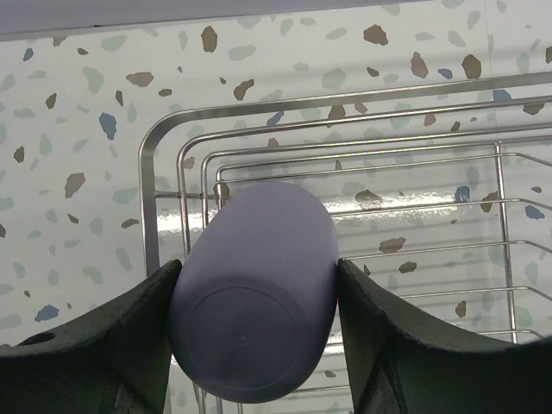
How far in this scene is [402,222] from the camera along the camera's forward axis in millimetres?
256

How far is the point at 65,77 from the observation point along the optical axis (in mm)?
260

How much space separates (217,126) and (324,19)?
117mm

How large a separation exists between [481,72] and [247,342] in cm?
26.7

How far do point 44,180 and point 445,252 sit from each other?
315 millimetres

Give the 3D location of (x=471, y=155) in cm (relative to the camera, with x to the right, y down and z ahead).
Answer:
(14.5, -4.1, 25.5)

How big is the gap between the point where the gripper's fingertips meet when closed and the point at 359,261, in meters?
0.129

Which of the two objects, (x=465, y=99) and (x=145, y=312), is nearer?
(x=145, y=312)

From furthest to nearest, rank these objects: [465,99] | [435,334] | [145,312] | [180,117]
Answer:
1. [465,99]
2. [180,117]
3. [145,312]
4. [435,334]

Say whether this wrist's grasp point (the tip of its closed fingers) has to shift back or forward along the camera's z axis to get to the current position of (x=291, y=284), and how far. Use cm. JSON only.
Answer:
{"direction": "back", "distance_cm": 4.3}

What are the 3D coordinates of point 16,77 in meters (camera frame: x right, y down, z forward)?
(-0.207, -0.104, 0.260)

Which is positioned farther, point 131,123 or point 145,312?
point 131,123

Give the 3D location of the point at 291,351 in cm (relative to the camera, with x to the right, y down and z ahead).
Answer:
(0.3, 4.4, 10.5)

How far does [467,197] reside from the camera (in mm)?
255

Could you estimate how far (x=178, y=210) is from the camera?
0.848 feet

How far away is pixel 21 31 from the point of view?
0.260 meters

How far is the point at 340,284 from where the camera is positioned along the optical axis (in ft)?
0.426

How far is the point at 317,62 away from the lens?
0.257 metres

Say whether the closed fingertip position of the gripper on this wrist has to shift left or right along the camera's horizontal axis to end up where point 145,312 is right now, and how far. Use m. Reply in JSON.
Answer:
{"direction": "left", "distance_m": 0.031}

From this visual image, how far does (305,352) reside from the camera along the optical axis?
105 millimetres

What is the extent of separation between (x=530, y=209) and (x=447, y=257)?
2.90 inches

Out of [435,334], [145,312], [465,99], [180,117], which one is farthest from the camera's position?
[465,99]

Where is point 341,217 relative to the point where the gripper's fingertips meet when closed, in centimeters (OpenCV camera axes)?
(5.4, -1.8, 10.8)

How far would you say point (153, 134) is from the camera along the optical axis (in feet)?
0.475

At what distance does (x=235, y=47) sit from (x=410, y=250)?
0.675 ft

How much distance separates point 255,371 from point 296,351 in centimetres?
1.4
